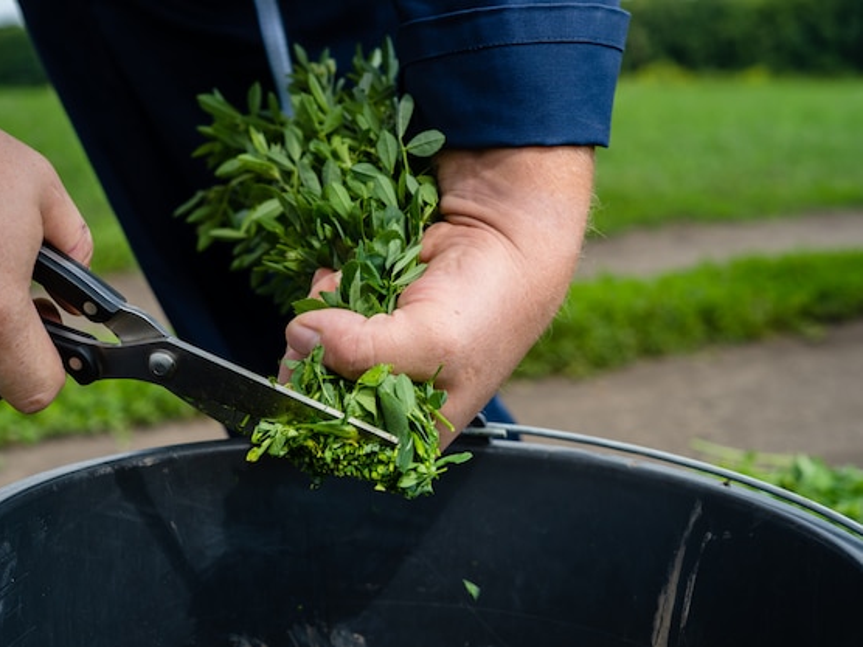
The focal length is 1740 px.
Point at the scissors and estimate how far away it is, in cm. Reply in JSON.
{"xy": [166, 357], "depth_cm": 87.2}
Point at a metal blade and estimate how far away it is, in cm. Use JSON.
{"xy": [222, 387], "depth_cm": 87.0}
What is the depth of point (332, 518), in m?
0.96
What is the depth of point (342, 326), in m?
0.86
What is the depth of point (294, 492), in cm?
95.1
